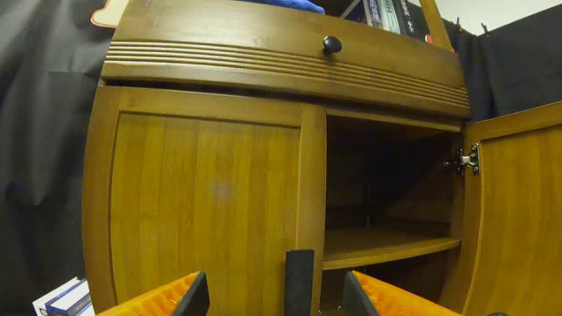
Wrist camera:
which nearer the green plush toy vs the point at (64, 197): can't see any green plush toy
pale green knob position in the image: not in view
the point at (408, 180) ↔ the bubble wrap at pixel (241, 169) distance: not visible
depth to the round knob: 312 mm
can see the inner shelf: yes
